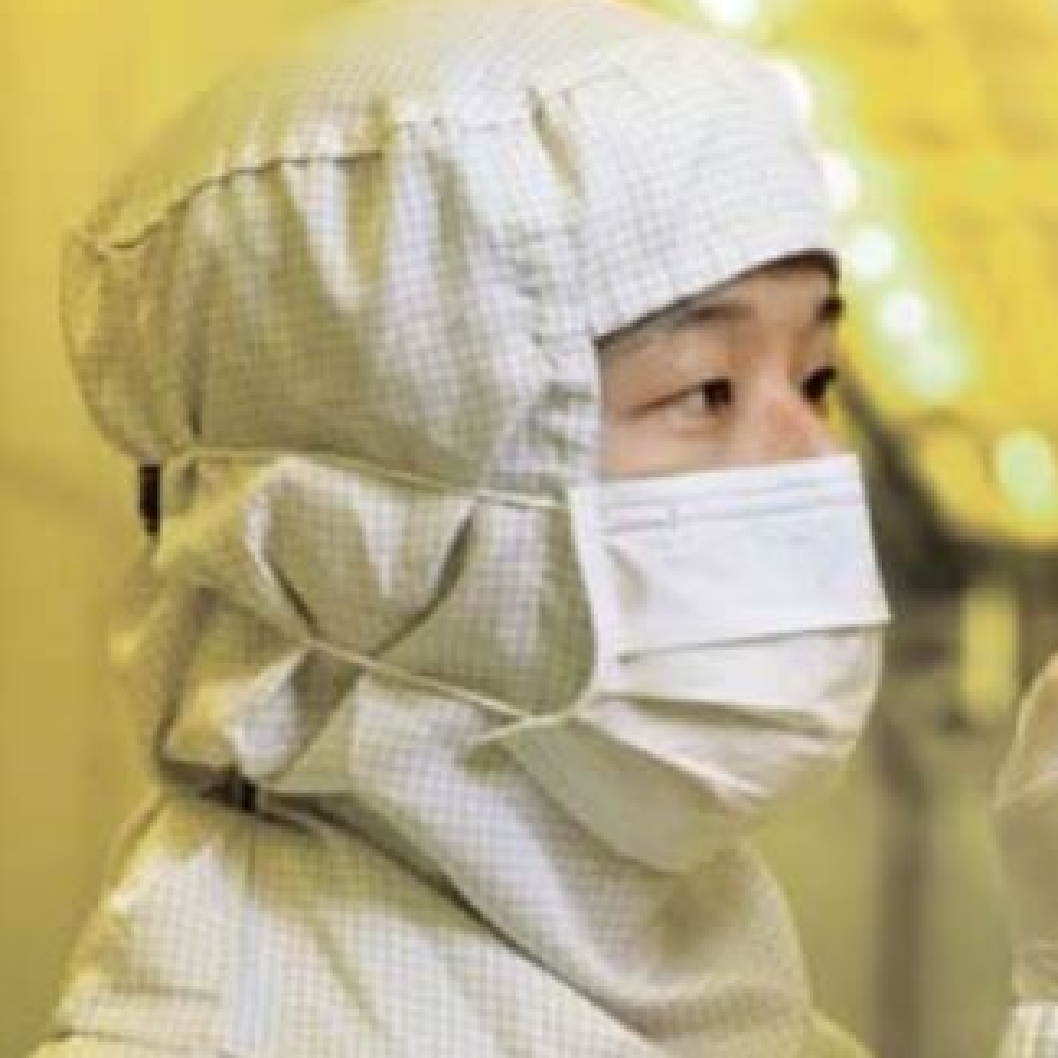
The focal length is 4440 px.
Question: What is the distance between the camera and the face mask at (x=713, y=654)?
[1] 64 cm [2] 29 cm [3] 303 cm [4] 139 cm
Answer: [4]

